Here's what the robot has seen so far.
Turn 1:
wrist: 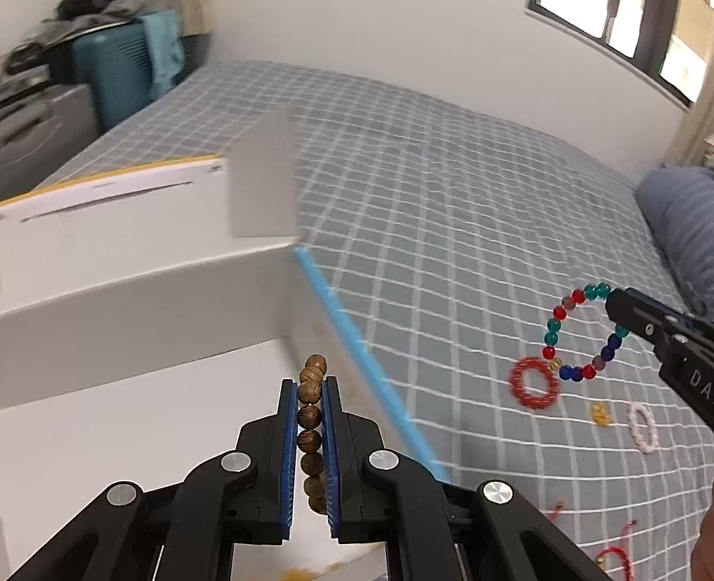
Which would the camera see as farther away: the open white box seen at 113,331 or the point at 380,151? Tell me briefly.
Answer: I think the point at 380,151.
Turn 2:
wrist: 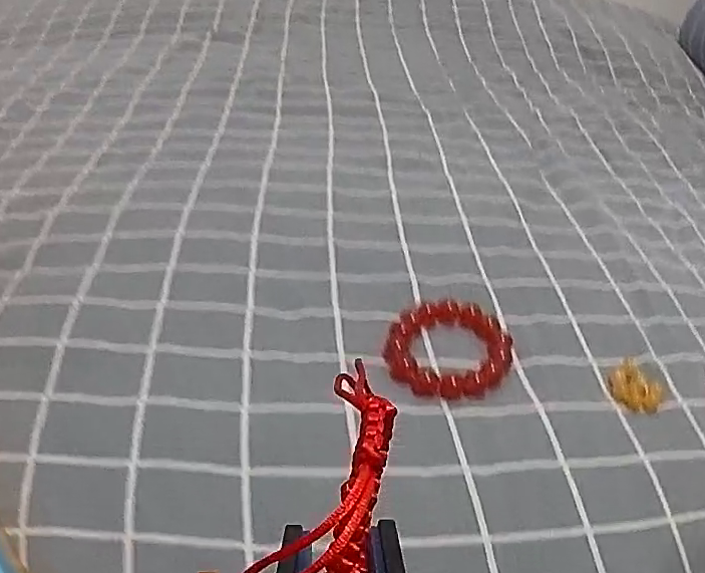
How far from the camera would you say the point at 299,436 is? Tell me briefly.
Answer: That's 27.5 cm.
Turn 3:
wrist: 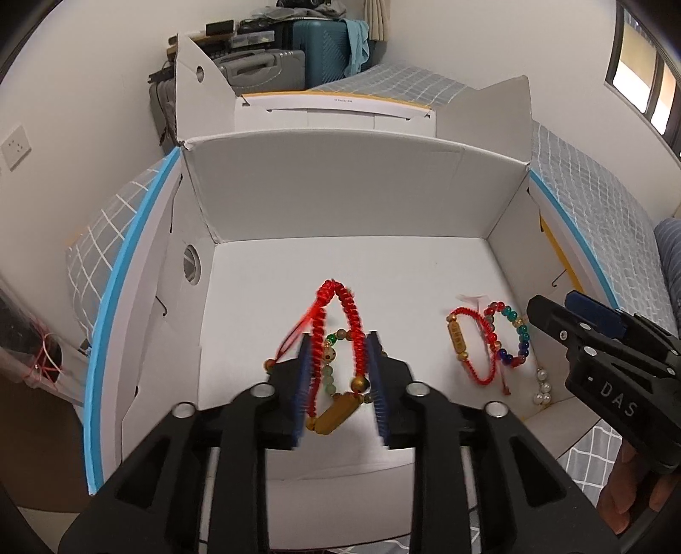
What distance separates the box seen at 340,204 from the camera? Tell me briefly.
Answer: Close to 23.5 cm.
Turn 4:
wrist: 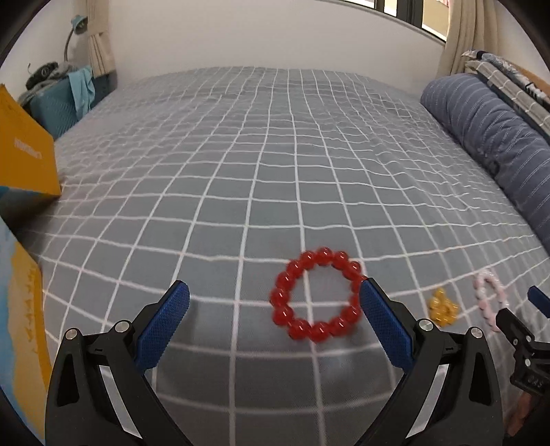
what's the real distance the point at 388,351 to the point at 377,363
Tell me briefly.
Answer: 5.2 cm
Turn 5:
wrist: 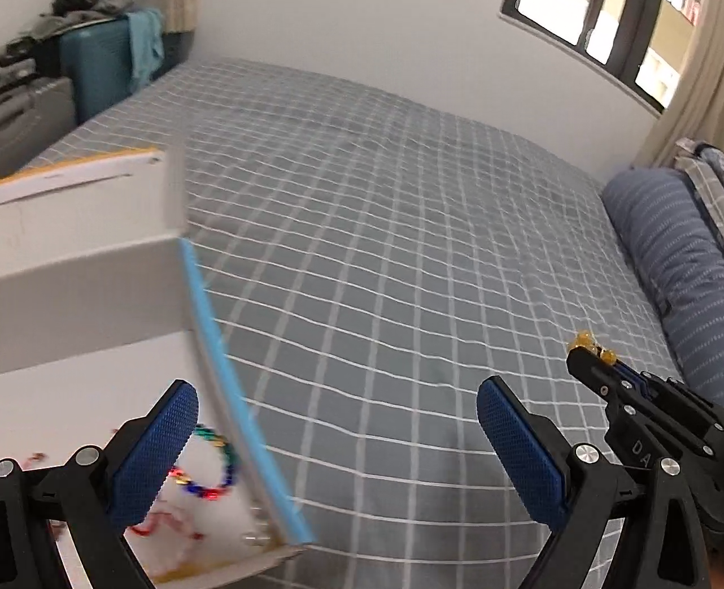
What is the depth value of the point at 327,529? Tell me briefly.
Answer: The camera is 22.9 cm from the point at 327,529.
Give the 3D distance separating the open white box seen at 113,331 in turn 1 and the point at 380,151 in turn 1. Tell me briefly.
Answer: They're about 67.3 cm apart.
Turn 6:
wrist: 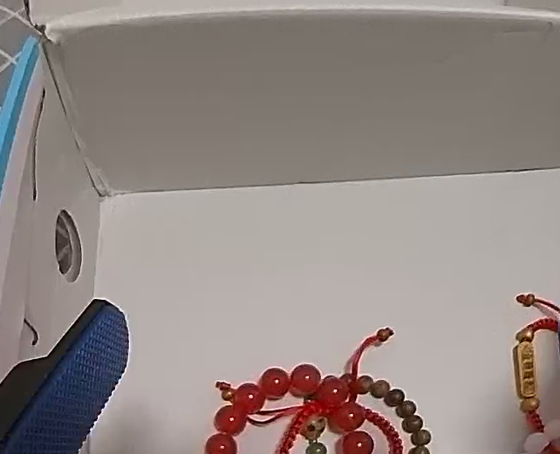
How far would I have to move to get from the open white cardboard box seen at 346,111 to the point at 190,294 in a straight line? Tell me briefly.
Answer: Around 12.2 cm, point to point.
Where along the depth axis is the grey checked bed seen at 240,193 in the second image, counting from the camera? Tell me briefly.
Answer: 45.3 cm.
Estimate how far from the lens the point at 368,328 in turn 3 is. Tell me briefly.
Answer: Estimated at 21.8 cm.
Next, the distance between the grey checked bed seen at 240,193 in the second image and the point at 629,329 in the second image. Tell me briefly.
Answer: 29.0 cm
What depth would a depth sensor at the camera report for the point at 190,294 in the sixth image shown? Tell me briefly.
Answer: Maybe 27.1 cm.
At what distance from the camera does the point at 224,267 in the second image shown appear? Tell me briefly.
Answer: The camera is 37.4 cm from the point at 224,267 in the second image shown.
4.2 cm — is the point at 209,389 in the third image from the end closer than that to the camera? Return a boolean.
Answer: false
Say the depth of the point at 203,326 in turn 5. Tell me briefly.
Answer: The camera is 19.7 cm from the point at 203,326 in turn 5.
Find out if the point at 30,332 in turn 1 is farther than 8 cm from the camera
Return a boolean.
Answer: true
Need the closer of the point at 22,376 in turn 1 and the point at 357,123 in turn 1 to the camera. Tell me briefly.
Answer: The point at 22,376 in turn 1 is closest.
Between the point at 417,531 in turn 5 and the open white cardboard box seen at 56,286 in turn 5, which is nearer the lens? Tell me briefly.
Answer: The open white cardboard box seen at 56,286 in turn 5 is closest.
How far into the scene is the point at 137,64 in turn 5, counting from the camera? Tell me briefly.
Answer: I'd say 65.6 cm.
